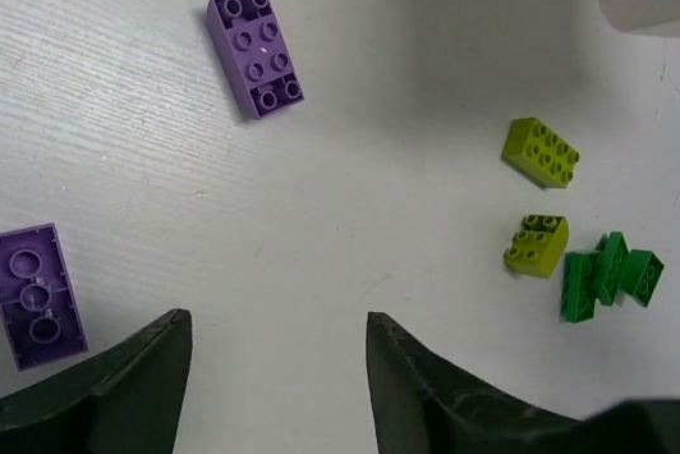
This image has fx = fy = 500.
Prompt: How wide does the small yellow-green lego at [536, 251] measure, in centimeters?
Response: Best guess: 4cm.

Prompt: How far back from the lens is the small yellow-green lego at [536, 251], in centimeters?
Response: 39cm, roughly.

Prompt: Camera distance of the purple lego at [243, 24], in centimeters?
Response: Around 26cm.

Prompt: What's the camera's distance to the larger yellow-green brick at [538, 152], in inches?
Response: Estimated at 15in.

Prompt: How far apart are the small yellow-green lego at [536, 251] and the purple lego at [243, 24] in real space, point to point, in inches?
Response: Roughly 11in.

